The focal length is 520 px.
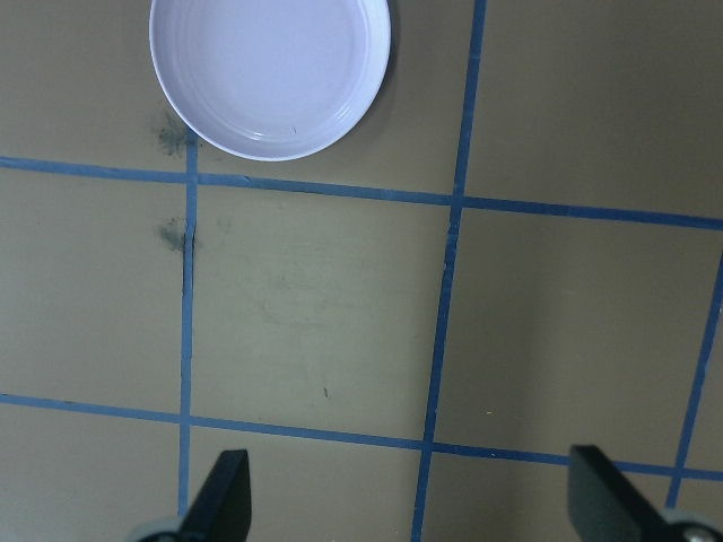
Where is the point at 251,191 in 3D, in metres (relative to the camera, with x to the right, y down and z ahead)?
(-0.106, -0.070, 0.477)

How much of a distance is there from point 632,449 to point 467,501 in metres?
0.167

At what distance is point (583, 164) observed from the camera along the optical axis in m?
0.455

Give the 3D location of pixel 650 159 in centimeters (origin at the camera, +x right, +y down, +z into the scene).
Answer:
(24.4, -9.4, 45.1)

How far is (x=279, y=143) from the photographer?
0.454 meters

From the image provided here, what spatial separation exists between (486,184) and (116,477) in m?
0.474

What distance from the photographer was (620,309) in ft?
1.564

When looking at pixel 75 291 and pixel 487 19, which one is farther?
pixel 75 291

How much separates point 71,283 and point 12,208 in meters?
0.089

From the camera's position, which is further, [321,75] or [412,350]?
[412,350]

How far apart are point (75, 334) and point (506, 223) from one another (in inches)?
16.88

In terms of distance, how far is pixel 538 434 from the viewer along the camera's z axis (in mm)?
504

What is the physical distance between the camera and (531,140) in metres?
0.454

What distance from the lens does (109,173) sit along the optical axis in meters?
0.482

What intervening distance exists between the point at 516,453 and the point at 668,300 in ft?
0.658

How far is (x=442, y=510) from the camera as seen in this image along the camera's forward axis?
525 mm

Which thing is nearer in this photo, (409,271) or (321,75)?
(321,75)

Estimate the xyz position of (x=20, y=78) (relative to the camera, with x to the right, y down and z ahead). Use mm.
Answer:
(-315, -172, 471)

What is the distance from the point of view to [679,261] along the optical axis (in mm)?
465

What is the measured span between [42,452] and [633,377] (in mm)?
597

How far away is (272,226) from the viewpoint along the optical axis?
48.2 cm
